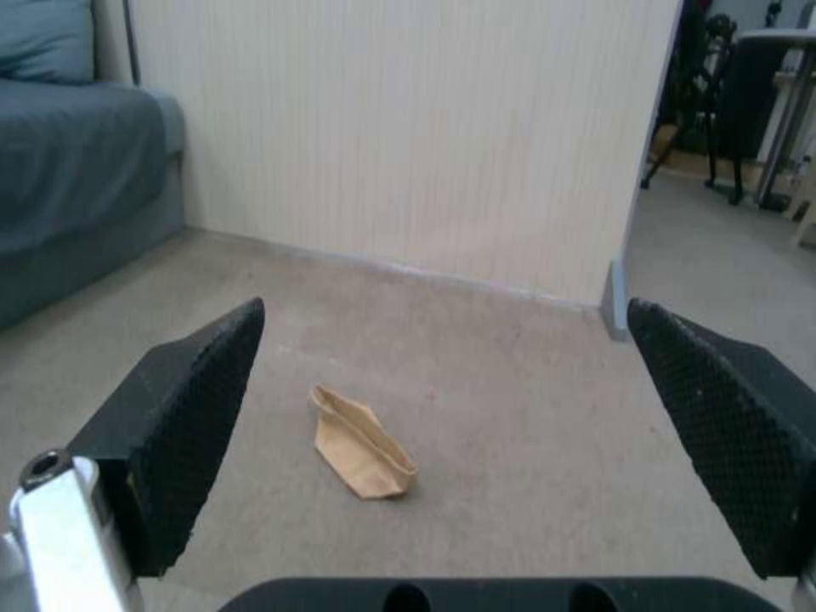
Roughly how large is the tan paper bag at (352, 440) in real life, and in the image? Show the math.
Physical size ≈ 20.4 cm
Endpoints: (312, 392), (399, 497)
Apparent size = √((399 − 312)² + (497 − 392)²) = 136 px
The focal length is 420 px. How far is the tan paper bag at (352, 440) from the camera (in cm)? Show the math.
Depth = focal length × physical size ÷ apparent size = 420 × 20.4 ÷ 136 = 63.0 cm
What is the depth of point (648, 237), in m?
1.701
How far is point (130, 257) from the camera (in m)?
1.051
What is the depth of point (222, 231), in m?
1.242
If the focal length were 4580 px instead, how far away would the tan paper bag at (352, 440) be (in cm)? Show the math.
Depth = focal length × physical size ÷ apparent size = 4580 × 20.4 ÷ 136 = 687.0 cm
